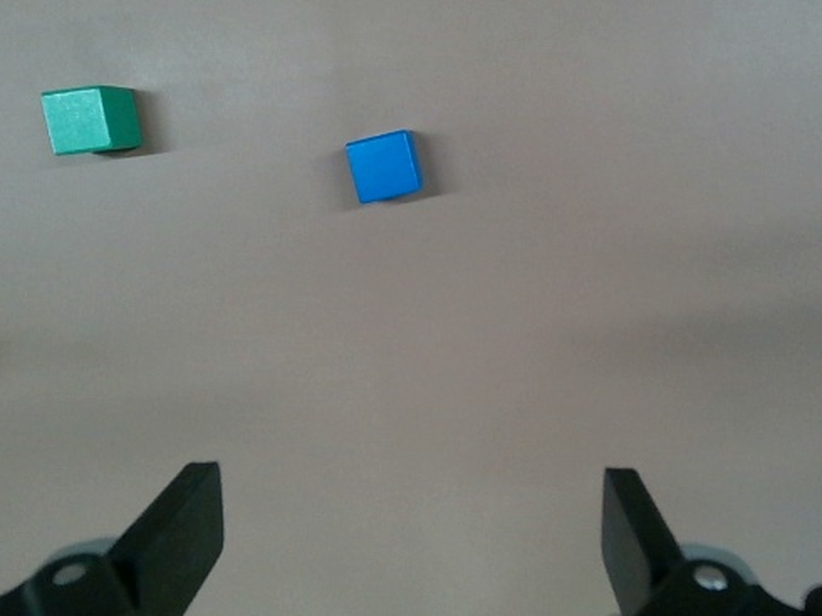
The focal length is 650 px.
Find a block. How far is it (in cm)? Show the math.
Pixel: (91, 118)
Edge pixels: (88, 88), (95, 151)
Size in pixels = √((95 - 88)² + (151 - 88)²) = 63 px
True size ≈ 4.9 cm
Distance = focal length · true size / size in pixels = 650 · 4.9 / 63 = 50.6 cm
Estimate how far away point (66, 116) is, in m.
0.51
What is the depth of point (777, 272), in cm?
57.0
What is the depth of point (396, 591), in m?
0.63
